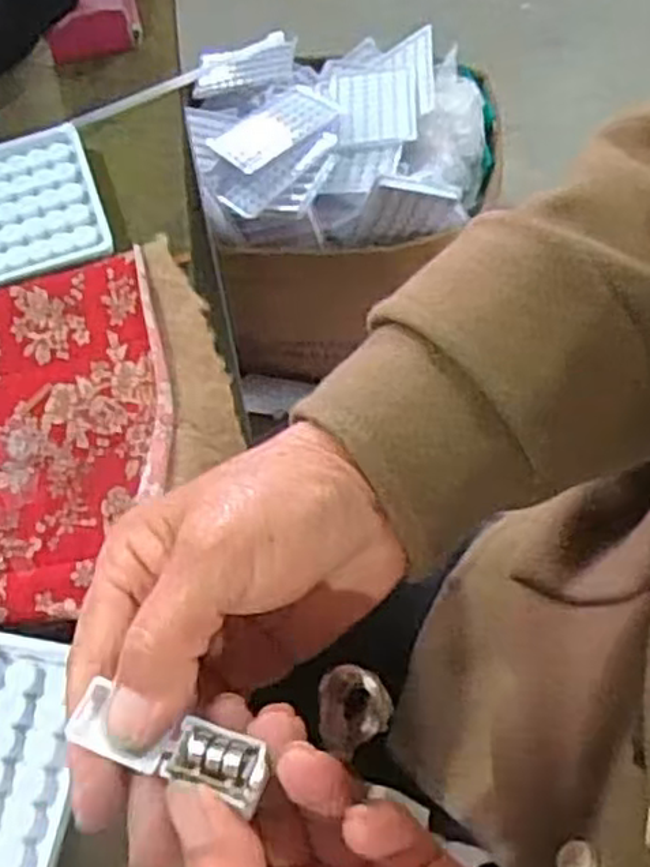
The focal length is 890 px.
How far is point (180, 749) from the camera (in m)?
0.237
